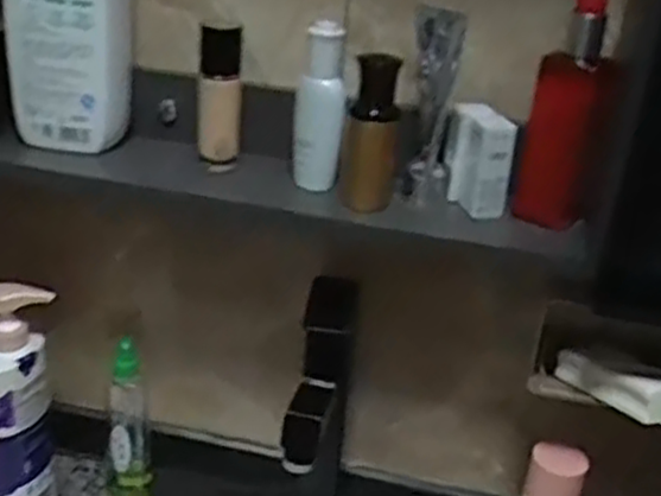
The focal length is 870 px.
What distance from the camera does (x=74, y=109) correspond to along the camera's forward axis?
697 mm

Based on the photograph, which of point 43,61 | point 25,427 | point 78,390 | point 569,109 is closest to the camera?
point 569,109

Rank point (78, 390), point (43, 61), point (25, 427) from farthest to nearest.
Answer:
point (78, 390) > point (25, 427) > point (43, 61)

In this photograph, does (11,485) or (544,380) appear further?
(11,485)

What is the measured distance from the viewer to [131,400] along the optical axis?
801mm

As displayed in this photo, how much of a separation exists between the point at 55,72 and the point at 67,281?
0.831 feet

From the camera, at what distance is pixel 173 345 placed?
88.0 cm

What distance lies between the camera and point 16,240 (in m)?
0.84

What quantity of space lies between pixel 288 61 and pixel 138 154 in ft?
0.48

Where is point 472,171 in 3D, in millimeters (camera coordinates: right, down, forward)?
(108, -58, 660)

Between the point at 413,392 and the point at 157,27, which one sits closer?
the point at 157,27

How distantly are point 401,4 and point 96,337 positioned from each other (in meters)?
0.45

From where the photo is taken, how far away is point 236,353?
0.87 meters

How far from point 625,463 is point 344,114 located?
424 millimetres

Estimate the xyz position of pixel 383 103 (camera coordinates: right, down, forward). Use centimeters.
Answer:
(3.9, -10.4, 63.2)

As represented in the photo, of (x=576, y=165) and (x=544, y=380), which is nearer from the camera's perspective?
(x=576, y=165)

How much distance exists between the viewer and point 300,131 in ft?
2.20

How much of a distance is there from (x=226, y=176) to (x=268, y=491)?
1.177 feet

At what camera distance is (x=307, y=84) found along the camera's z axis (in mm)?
654

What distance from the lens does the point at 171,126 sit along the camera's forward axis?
753 mm

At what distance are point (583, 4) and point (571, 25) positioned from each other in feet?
0.06

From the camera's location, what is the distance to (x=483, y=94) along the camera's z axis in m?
0.70

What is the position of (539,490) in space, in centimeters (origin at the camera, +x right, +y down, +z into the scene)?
(17.7, 20.5, 74.0)
